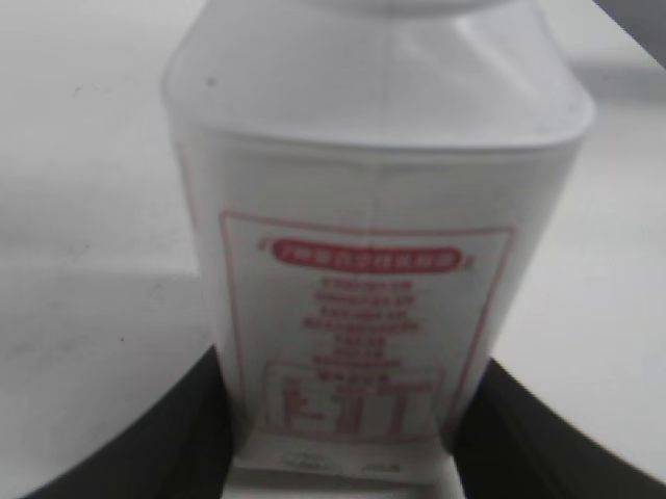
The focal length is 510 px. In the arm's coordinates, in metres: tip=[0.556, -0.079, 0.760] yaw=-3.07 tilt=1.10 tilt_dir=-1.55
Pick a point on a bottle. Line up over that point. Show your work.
Bottle: pixel (375, 251)
Spot straight below the gripper: (341, 388)
Gap right in the image ≈ -0.003 m
Gap up in the image ≈ -0.010 m (measured parallel to the ground, though from here the point appears above the landing spot)
Image right, in the arm's axes = (cos(yaw), sin(yaw)) = (cos(-3.07), sin(-3.07)) = (-0.997, -0.072)
Image up, in the arm's axes = (-sin(yaw), cos(yaw)) = (0.072, -0.997)
Move = gap right × image right + gap up × image up = -0.003 × (-0.997, -0.072) + (-0.010) × (0.072, -0.997) = (0.002, 0.010) m
Goal = tip + move = (0.556, -0.079) + (0.002, 0.010) = (0.558, -0.069) m
Distance to move = √(0.002² + 0.010²) = 0.010 m
Lined up to begin with (within 0.02 m)? 0.010 < 0.02, so yes
